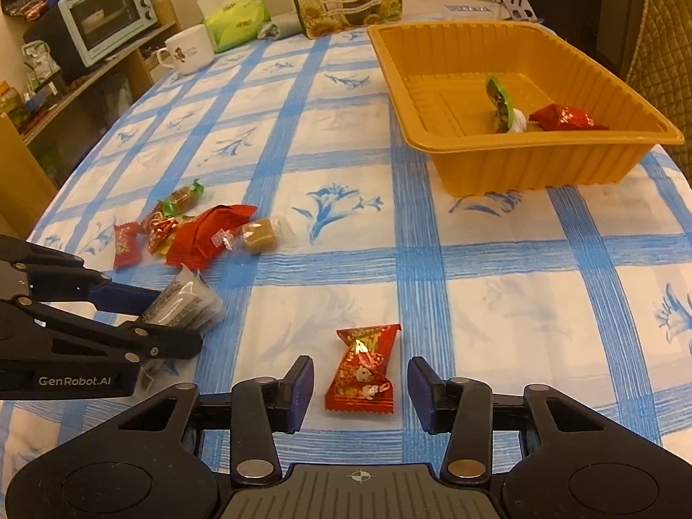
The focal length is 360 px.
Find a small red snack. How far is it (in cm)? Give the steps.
Pixel: (359, 387)
Opposite edges: (358, 411), (365, 327)
Apparent span = √((365 − 358)² + (411 − 327)²) = 84 px
Real span ≈ 4.2 cm
Depth = focal length × real span ÷ apparent span = 360 × 4.2 ÷ 84 = 18.0 cm
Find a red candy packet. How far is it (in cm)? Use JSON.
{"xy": [126, 235], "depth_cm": 26.3}
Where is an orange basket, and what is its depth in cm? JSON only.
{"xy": [437, 67], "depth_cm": 36.8}
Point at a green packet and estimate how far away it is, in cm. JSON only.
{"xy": [231, 26], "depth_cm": 58.7}
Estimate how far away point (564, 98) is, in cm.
30.2
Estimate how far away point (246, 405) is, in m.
0.080
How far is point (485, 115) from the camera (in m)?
0.314
